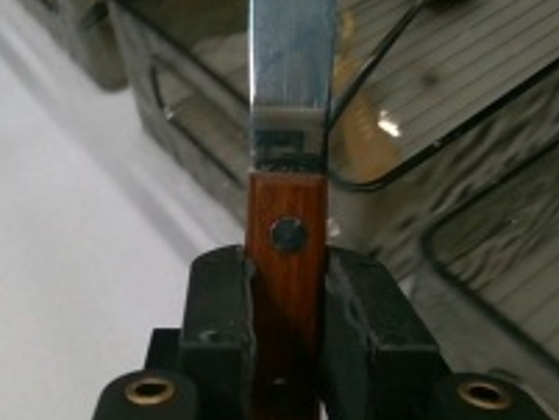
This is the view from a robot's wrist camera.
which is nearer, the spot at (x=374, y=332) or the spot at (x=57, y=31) the spot at (x=374, y=332)
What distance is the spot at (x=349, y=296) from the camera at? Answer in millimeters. 80 millimetres
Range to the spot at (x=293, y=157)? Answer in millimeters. 82 millimetres
